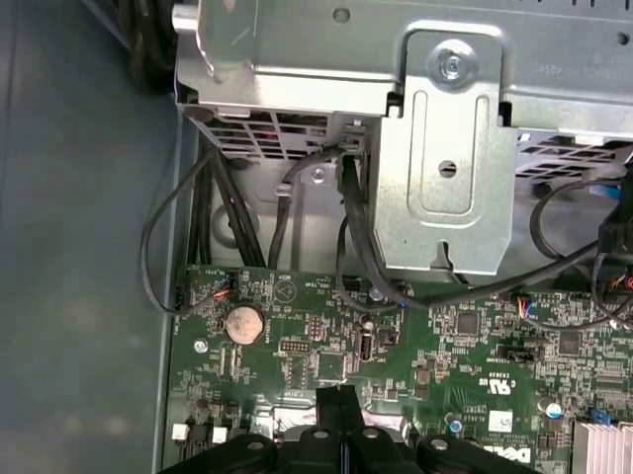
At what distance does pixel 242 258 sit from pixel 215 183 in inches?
1.89

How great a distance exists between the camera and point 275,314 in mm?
216

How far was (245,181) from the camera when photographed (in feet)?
0.774

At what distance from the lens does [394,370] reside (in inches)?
8.51

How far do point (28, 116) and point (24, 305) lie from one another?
5.2 centimetres

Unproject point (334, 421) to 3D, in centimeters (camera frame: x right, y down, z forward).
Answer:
(0.6, 5.4, 11.8)

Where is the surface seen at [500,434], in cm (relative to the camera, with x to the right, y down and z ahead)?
(10.4, 10.8, 21.6)

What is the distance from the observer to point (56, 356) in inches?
4.81

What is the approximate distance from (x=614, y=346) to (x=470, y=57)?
18.6 cm

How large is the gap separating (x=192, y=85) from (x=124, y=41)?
36 millimetres

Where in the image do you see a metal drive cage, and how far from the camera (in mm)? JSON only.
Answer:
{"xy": [445, 148], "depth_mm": 136}

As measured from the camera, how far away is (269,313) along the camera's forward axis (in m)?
0.216

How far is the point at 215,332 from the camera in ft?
0.708

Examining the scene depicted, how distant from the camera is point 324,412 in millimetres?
127

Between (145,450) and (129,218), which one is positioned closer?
(129,218)

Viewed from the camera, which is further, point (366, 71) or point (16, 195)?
point (366, 71)

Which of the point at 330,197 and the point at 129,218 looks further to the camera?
the point at 330,197

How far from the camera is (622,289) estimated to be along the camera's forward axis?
0.696 feet
